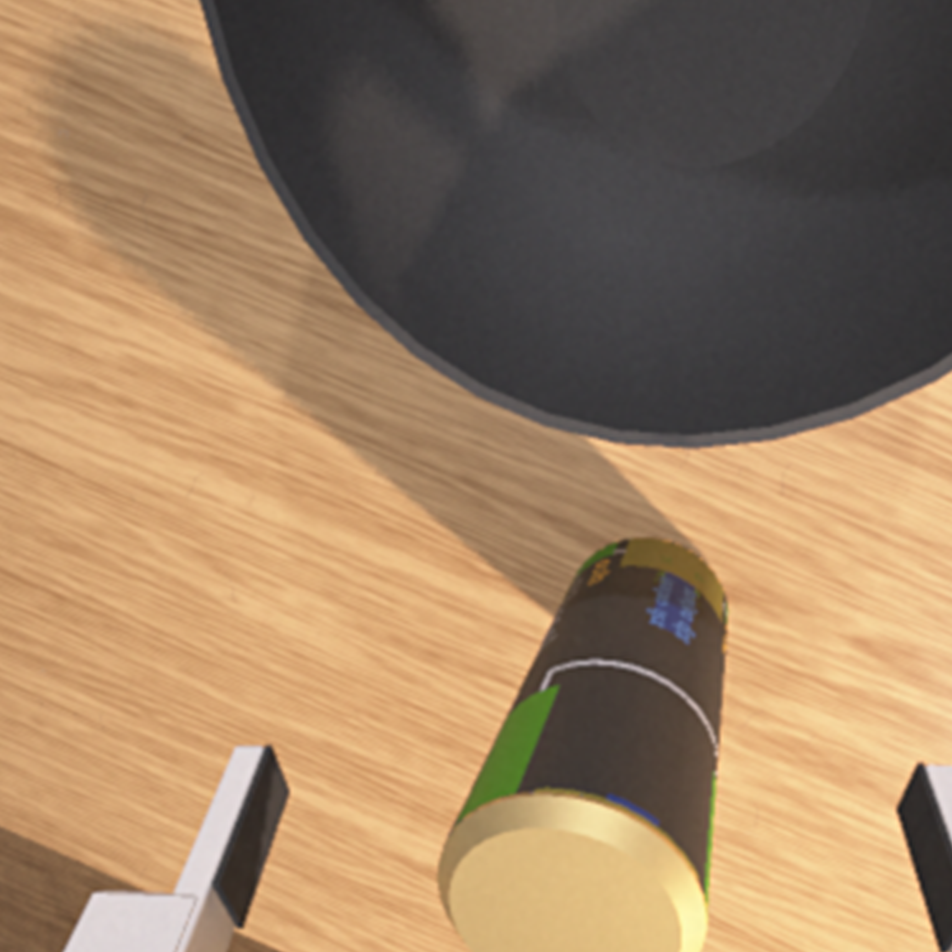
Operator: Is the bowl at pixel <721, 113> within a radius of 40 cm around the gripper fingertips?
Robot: yes
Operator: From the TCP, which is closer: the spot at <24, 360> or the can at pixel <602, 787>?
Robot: the can at pixel <602, 787>
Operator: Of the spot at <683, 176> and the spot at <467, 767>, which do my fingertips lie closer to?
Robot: the spot at <683, 176>
